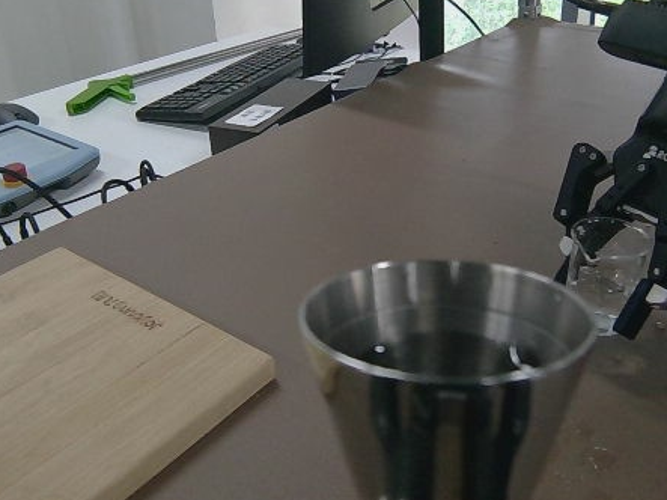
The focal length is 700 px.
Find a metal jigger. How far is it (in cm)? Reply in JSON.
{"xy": [446, 362], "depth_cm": 24.3}
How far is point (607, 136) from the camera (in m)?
0.80
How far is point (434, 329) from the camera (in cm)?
24.6
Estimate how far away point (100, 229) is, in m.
0.62
